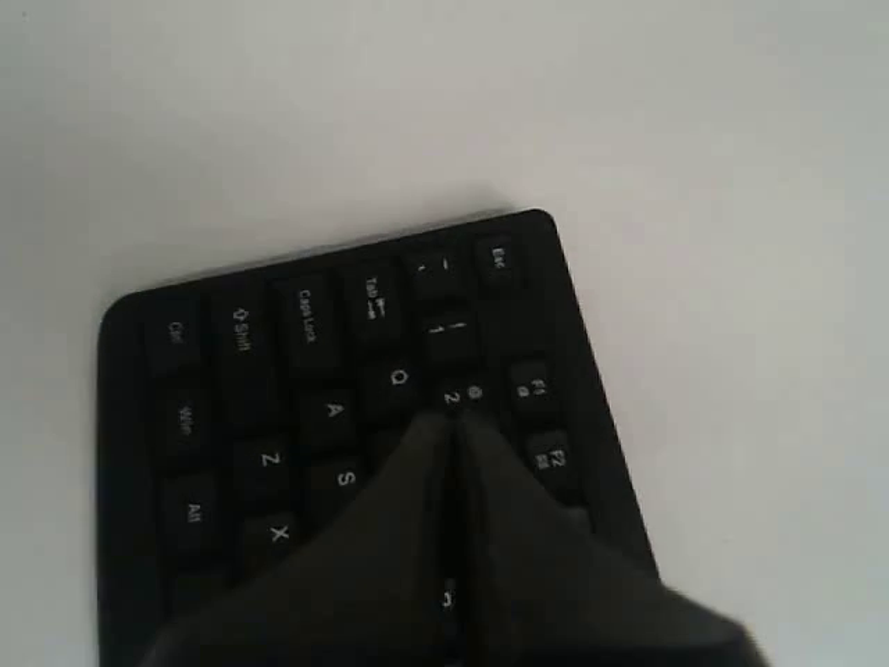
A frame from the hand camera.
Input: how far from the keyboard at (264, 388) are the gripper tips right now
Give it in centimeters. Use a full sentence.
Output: Measured from the fingertips, the keyboard is 8.4 cm away.
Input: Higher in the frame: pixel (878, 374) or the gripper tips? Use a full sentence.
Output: In the frame, pixel (878, 374) appears higher than the gripper tips.
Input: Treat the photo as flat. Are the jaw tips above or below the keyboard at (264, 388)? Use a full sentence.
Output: The jaw tips appear below the keyboard at (264, 388) in the photo.
